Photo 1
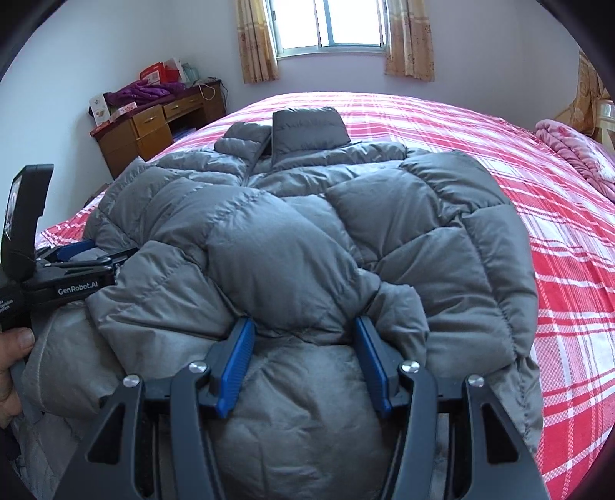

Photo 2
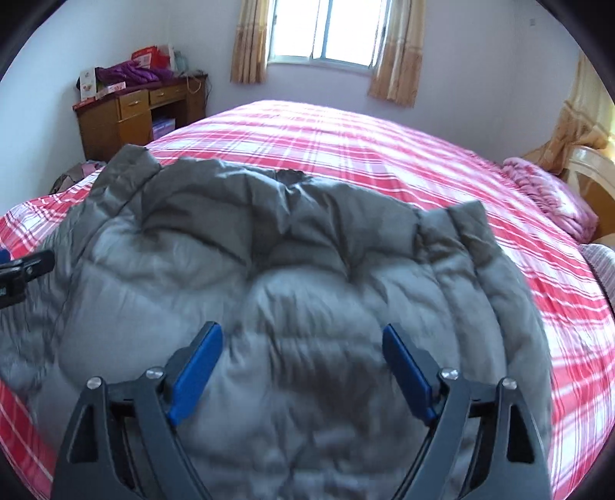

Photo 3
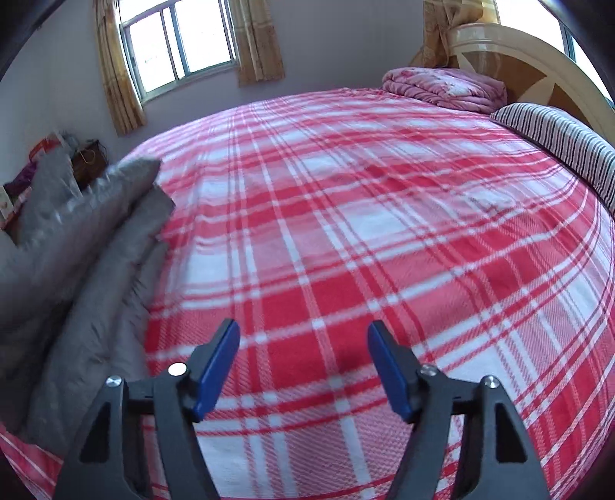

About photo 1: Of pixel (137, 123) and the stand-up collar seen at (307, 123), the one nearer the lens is the stand-up collar seen at (307, 123).
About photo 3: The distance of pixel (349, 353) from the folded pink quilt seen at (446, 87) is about one hundred six centimetres.
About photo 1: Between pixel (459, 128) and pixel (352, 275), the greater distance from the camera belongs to pixel (459, 128).
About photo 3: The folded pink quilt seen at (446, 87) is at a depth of sixty centimetres.
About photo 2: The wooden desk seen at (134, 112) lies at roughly ninety-eight centimetres from the camera.
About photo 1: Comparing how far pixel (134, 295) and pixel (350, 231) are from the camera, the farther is pixel (350, 231).
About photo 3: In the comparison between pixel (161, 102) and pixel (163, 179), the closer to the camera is pixel (163, 179).
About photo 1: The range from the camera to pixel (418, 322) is ten centimetres.
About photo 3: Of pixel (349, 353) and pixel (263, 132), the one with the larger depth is pixel (263, 132).
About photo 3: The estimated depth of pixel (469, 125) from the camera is forty-six centimetres.
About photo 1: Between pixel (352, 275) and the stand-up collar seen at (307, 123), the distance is twenty-five centimetres.
